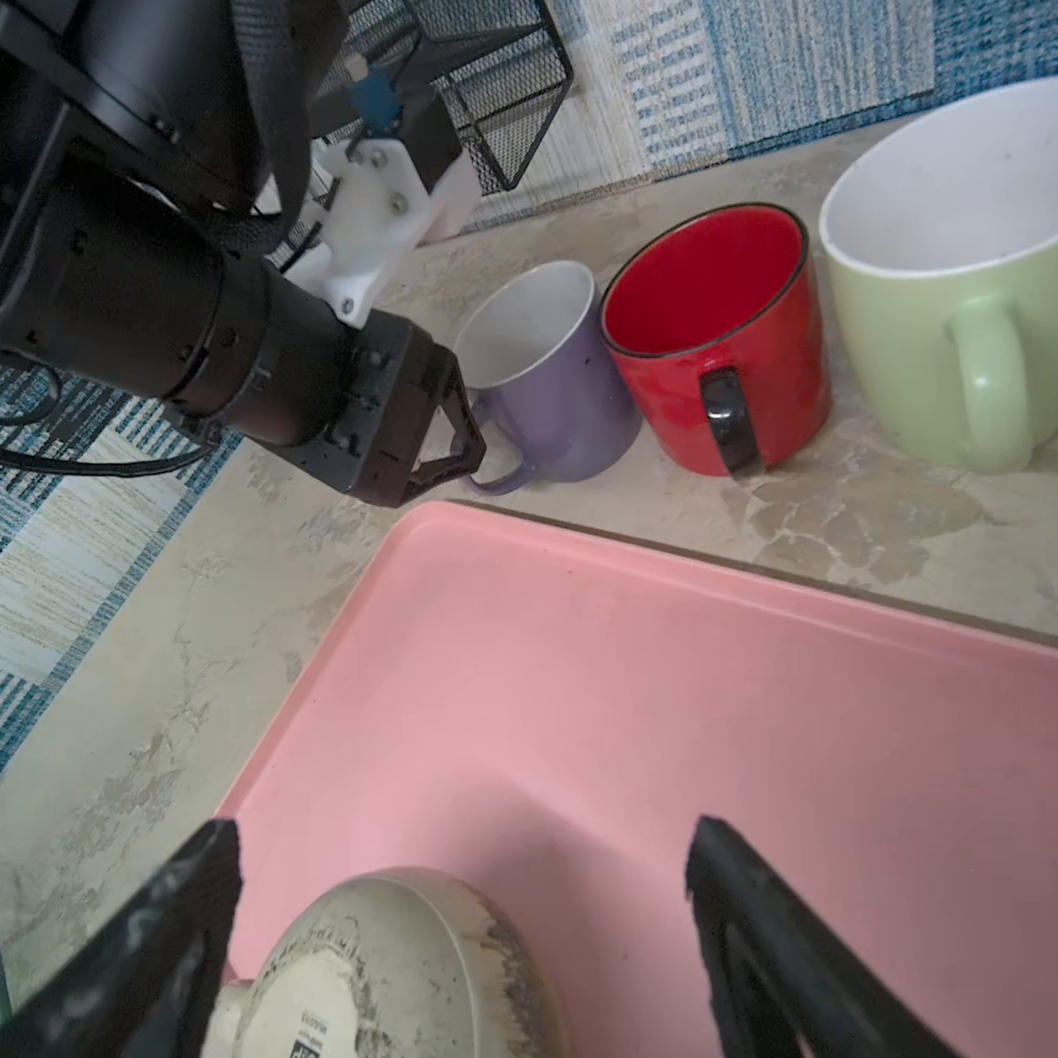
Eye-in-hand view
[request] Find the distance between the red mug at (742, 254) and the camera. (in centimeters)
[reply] About 27.8 centimeters
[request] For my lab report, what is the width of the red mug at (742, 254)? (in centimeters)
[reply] About 8.4 centimeters
